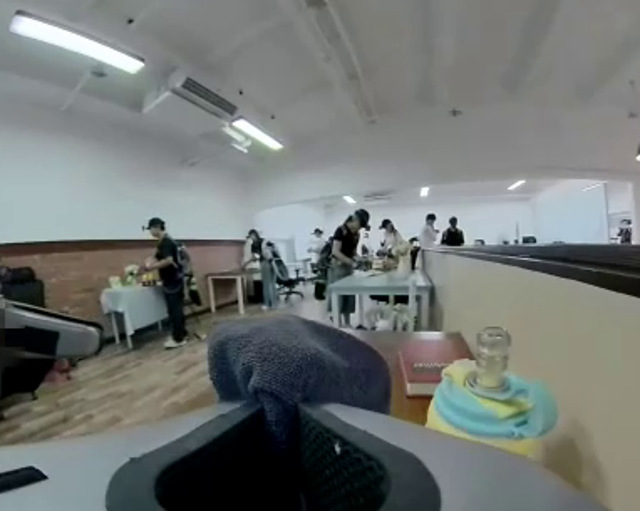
Tell me the distance from the camera to the spot at pixel <282, 175>.
a: 7.6 m
b: 5.2 m
b: 5.2 m
From the camera, how far is the spot at pixel <255, 342>?
a: 0.1 m
b: 0.2 m
a: 0.1 m
How far is the spot at pixel <206, 72> from where the picture was taken?
a: 5.5 m
b: 2.7 m
c: 11.4 m
b: 2.7 m
From this vantage point, how far off is the spot at pixel <285, 134>?
a: 2.0 m
b: 4.7 m
c: 3.0 m
b: 4.7 m
